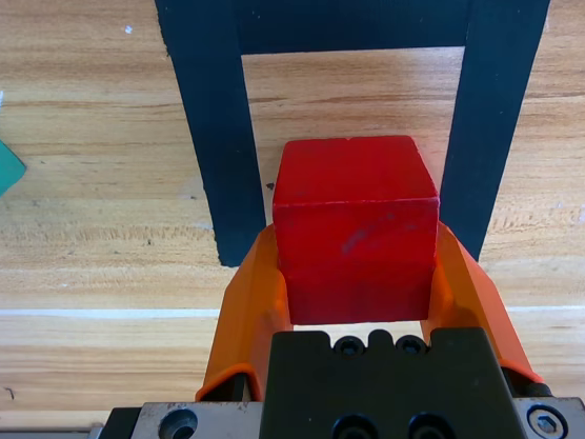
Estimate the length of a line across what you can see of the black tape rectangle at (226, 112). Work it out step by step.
True size ≈ 2.0 cm
Edges: (187, 121), (249, 107)
Size in pixels = √((249 - 187)² + (121 - 107)²) = 64 px
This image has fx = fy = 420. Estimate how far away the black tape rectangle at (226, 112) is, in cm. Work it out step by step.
Distance from the camera = focal length × true size / size in pixels = 420 × 2.0 / 64 = 13.1 cm
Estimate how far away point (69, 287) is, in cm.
17.6
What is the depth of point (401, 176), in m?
0.11
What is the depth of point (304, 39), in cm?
11.3
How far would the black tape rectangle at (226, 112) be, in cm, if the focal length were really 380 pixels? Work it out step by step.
Distance from the camera = focal length × true size / size in pixels = 380 × 2.0 / 64 = 11.9 cm
